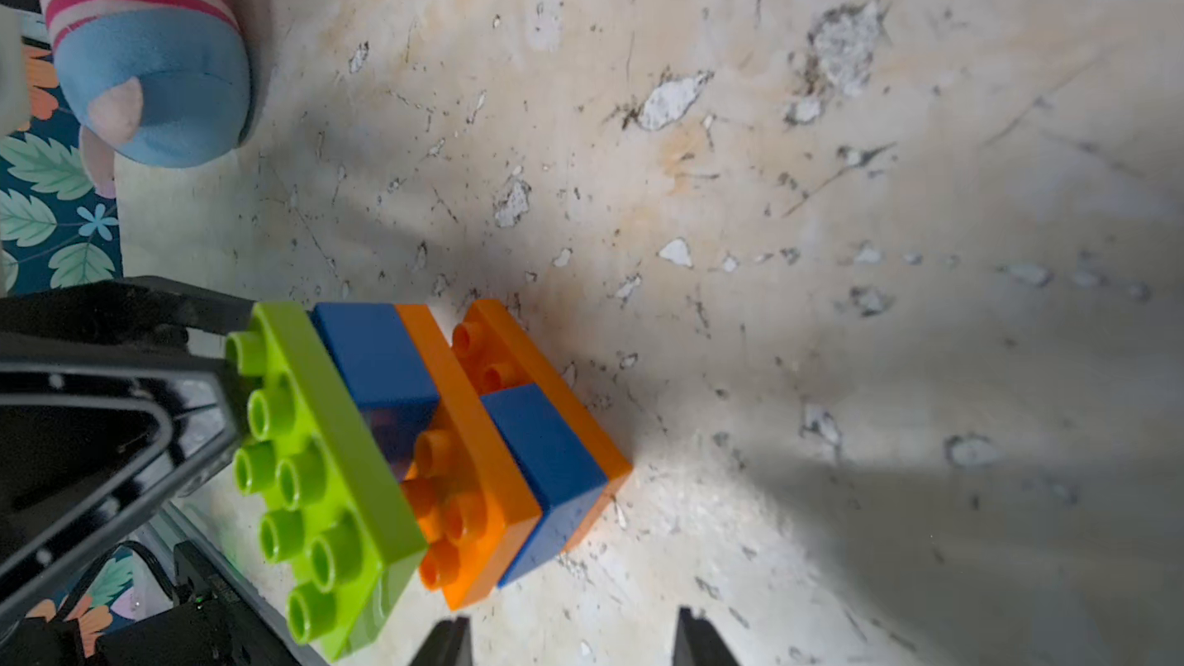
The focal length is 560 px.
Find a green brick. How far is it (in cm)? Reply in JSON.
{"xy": [339, 526], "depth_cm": 9.3}
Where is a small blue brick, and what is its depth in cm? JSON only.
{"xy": [565, 478], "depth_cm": 11.9}
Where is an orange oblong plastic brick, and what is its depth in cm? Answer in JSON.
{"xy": [477, 513], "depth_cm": 10.7}
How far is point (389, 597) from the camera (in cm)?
9.5
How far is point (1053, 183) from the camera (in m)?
0.08
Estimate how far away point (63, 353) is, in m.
0.10
